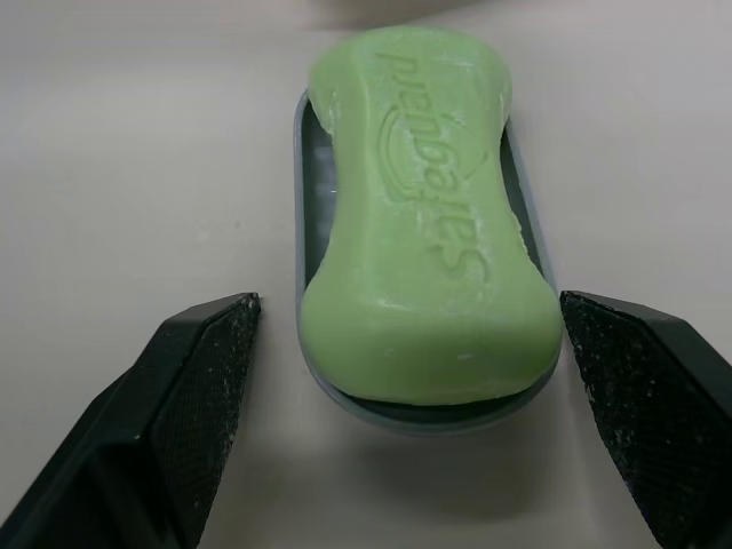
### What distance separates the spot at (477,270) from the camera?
0.077 m

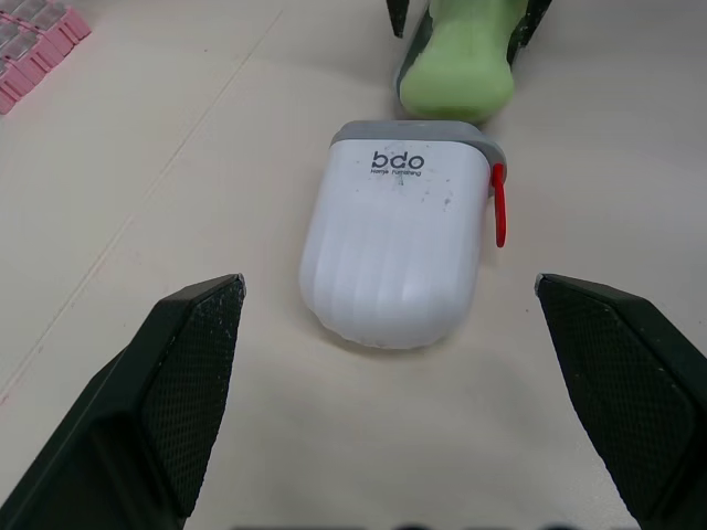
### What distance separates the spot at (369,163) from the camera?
0.165 m

